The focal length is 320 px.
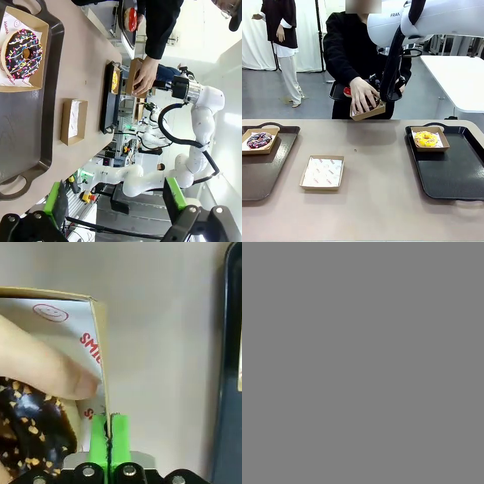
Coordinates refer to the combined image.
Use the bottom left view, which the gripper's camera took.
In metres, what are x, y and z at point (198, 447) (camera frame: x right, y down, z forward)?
(0.104, 0.114, 0.407)

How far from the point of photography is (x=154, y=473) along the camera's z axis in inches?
4.24

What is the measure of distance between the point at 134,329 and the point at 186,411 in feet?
0.407

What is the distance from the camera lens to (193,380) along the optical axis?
1.230 ft

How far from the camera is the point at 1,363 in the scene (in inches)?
5.14

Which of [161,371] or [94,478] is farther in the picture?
[161,371]

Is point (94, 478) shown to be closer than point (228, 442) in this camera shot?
Yes

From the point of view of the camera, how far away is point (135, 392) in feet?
1.246

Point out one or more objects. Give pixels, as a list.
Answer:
- chocolate donut [29, 425]

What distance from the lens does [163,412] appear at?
1.277 feet

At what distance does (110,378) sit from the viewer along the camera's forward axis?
14.73 inches

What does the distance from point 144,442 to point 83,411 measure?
0.844 feet

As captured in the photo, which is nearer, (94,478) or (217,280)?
(94,478)

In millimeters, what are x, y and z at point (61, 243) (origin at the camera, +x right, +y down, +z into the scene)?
(-64, -130, 324)

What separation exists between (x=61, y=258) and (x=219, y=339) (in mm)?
201

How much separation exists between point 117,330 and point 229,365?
13.2 cm

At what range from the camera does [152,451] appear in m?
0.409

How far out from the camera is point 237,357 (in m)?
0.335
